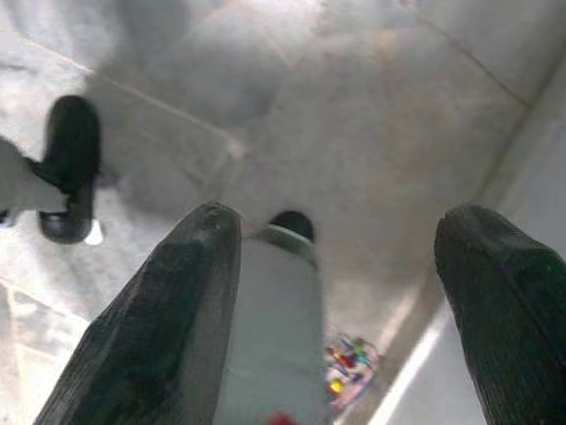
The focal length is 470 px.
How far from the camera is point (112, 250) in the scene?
26.06 inches

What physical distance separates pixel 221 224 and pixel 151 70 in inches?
23.37

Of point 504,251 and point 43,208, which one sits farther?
point 43,208

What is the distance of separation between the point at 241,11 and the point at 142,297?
60.9 centimetres

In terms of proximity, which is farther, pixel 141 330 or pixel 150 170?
pixel 150 170

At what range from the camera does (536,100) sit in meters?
0.58

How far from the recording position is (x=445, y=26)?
591mm

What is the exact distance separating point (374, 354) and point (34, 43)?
61.7 centimetres

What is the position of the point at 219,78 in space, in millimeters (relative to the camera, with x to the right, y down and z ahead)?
(-85, -176, 622)

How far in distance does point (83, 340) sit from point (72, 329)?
0.69 metres

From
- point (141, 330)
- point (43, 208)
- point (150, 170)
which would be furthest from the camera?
point (150, 170)

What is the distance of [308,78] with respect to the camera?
24.15 inches

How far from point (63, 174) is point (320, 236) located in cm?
33.9

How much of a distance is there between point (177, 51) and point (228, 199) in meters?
0.21

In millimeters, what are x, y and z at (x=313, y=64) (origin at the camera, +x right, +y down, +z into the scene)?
(39, -193, 611)

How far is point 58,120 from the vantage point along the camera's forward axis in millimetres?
629

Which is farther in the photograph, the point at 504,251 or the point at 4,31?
the point at 4,31

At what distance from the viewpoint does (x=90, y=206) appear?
63.5 cm

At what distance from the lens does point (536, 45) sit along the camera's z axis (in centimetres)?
58.3

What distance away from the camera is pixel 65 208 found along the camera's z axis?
59.6cm

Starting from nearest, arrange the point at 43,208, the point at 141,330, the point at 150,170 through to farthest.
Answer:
1. the point at 141,330
2. the point at 43,208
3. the point at 150,170

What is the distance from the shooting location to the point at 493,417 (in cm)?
7.7

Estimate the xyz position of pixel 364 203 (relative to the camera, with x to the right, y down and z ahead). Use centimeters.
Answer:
(10.7, -1.1, 62.4)
